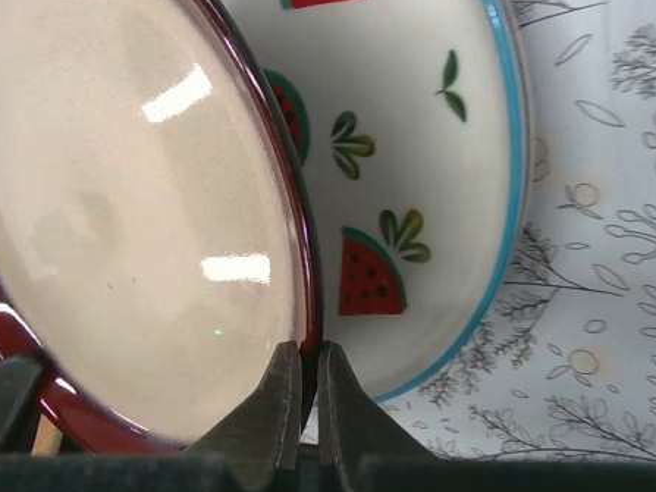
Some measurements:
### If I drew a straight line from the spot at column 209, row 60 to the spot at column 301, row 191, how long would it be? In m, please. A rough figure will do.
0.04 metres

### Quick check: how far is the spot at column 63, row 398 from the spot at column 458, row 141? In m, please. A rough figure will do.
0.20 metres

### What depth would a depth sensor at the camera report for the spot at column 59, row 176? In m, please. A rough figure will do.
0.20 metres

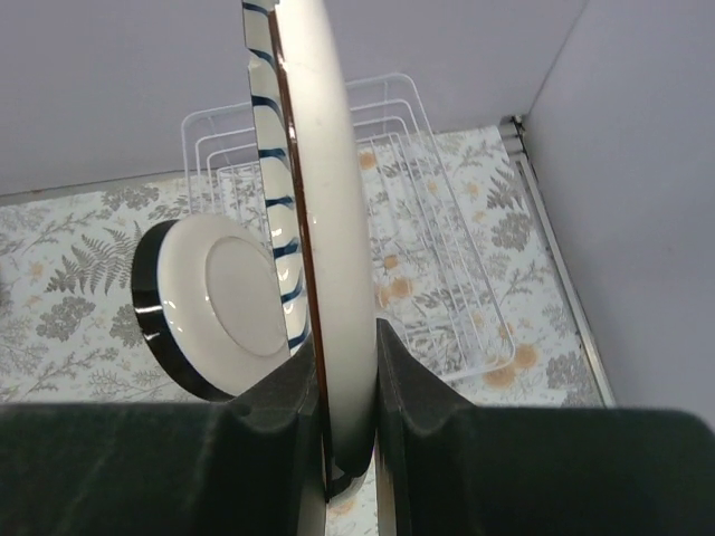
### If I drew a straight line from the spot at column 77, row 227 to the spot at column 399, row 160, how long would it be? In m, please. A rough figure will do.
0.47 metres

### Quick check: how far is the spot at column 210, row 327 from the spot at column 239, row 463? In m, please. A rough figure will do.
0.37 metres

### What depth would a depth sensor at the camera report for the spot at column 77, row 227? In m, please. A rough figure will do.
0.61 metres

